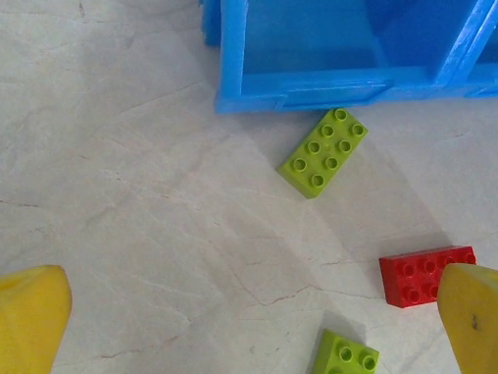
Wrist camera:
<question>If the image were flipped top-to-bottom, would the lime green lego at [309, 169] lie to the right or left of the red lego at [411, 276]?</question>
<answer>Left.</answer>
<question>Trimming one side off the image so that the red lego at [411, 276] is cut out, which side goes, the right or left?</question>
<answer>Right.</answer>
